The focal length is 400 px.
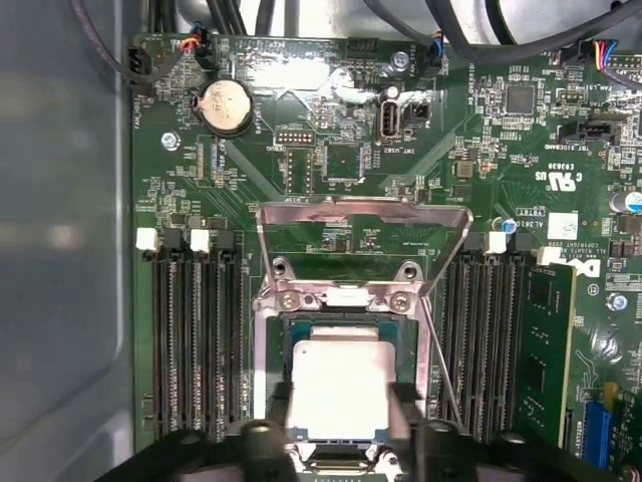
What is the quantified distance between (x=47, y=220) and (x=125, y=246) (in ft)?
0.155

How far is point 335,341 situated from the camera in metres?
0.165

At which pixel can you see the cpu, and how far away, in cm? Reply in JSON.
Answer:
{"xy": [339, 387], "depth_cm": 16.6}

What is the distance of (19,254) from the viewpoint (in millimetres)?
108

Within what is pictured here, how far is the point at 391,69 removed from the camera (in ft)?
0.547

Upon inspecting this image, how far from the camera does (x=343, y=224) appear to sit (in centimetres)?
17.1

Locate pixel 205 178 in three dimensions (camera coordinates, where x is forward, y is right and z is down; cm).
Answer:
(16.8, -4.8, -2.9)

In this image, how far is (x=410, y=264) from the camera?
0.565 ft

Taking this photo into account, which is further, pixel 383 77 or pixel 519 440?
pixel 383 77

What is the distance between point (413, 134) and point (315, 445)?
14.1 cm

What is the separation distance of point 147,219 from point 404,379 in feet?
0.431

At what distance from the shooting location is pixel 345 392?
16.6 centimetres

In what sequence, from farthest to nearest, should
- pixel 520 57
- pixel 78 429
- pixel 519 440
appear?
pixel 520 57, pixel 78 429, pixel 519 440

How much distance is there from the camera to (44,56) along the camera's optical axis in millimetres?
116

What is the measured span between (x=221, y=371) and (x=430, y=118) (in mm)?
141

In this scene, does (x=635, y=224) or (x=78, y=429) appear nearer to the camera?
(x=78, y=429)

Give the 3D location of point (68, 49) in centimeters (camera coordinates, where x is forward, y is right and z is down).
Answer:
(12.7, -8.1, -6.4)

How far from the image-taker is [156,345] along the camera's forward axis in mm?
171
